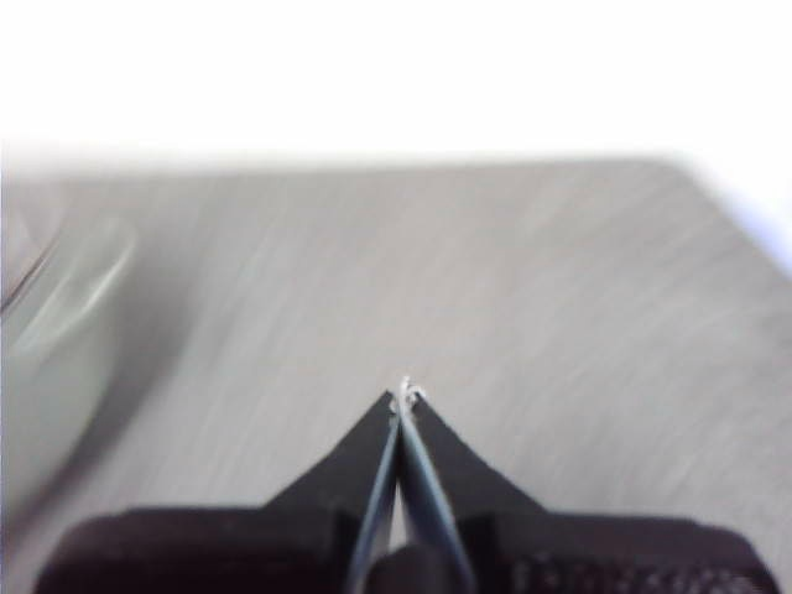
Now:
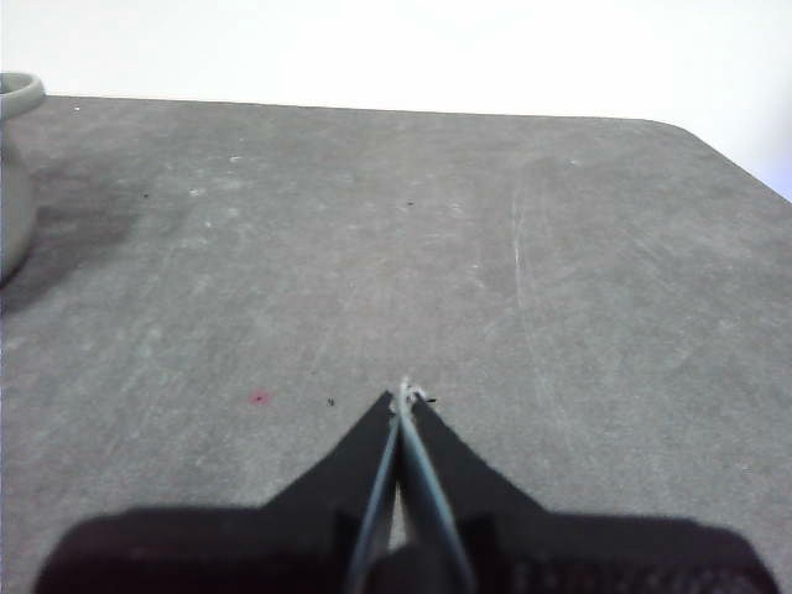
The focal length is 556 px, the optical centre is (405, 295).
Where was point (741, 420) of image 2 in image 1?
hidden
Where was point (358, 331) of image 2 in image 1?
hidden
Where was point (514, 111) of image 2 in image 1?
[530, 156]
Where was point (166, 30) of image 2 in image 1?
[195, 99]
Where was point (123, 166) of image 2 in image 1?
[172, 256]
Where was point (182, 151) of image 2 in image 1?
[223, 232]
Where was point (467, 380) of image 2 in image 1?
hidden
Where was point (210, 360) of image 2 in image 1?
hidden
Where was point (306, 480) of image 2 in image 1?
on the gripper
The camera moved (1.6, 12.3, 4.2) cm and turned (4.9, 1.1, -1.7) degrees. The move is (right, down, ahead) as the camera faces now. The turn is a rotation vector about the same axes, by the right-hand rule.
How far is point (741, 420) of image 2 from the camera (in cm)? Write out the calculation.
Match in image 1: hidden, so can't triangulate
Depth by eye: about 29.9 cm
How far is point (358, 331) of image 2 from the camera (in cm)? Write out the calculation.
Match in image 1: hidden, so can't triangulate
Depth by eye: about 34.3 cm
